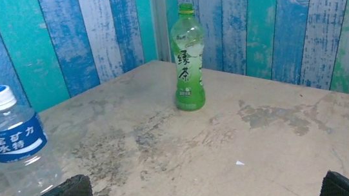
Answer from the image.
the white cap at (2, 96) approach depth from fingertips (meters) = 0.19
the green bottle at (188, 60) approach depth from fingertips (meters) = 0.41
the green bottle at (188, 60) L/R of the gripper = left
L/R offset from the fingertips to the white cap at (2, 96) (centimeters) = 24 left
